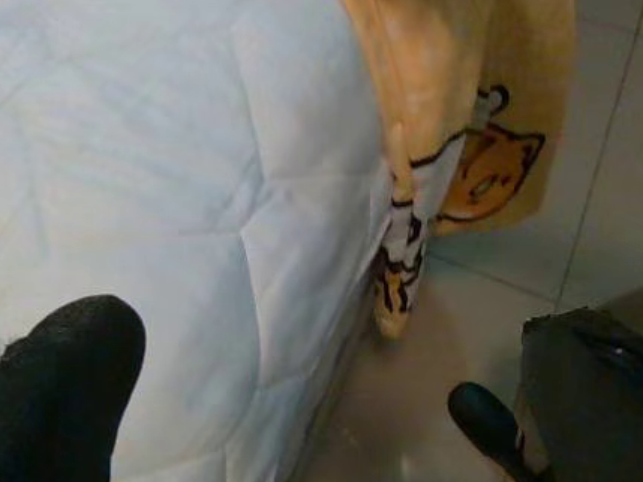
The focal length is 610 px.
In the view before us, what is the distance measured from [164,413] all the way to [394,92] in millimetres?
232

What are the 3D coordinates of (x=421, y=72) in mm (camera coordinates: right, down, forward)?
(60, -101, 383)

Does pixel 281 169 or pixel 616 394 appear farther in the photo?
pixel 281 169

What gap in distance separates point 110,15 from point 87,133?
0.07 metres

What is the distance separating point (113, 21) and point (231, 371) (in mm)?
200

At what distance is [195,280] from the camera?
0.973 feet

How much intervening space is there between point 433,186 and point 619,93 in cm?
78.0

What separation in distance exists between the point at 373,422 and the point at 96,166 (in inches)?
25.35

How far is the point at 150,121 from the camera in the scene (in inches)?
12.48

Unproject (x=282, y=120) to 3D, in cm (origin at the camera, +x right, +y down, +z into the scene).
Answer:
(-2.1, -6.5, 34.1)

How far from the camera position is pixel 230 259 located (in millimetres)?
309

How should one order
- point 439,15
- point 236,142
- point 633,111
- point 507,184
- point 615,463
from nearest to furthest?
point 615,463
point 236,142
point 439,15
point 507,184
point 633,111

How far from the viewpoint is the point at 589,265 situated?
94.2cm

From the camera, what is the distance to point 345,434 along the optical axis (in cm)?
83.9

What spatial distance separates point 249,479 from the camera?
0.31 meters

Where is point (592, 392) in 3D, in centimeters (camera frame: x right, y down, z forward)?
(3.7, 2.1, 8.4)

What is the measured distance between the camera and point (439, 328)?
2.943ft

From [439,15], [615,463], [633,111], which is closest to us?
[615,463]

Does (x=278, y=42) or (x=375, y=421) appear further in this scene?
(x=375, y=421)

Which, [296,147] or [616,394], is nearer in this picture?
[616,394]

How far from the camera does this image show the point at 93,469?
7.8 cm

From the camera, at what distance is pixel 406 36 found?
0.37 metres

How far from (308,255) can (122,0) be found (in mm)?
174
